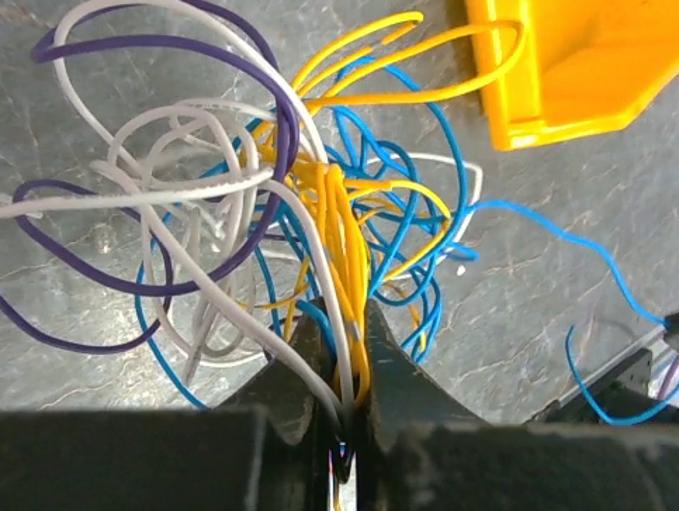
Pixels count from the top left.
For my depth test, please say which of the spot at pixel (x=620, y=258) and the yellow bin located at (x=599, y=3) is the farther object.

spot at pixel (x=620, y=258)

How far from the camera would you say the spot at pixel (x=581, y=75) is (centimeters)?

33.2

Check whether the distance from the camera to the spot at pixel (x=503, y=386) is below 60 centimeters. Write 1 for yes and 0 for no.

1

What's the camera depth reading for the spot at pixel (x=530, y=355) (centimeters)?

42.4

Camera-to-spot at pixel (x=433, y=390) range (centimeters)?

8.8

Out of the spot at pixel (x=631, y=254) and the spot at pixel (x=418, y=466), which is closer in?

spot at pixel (x=418, y=466)

If you stretched a string from the spot at pixel (x=503, y=386) straight to the yellow bin located at (x=599, y=3), how long would it be (centimeters)?

28.2

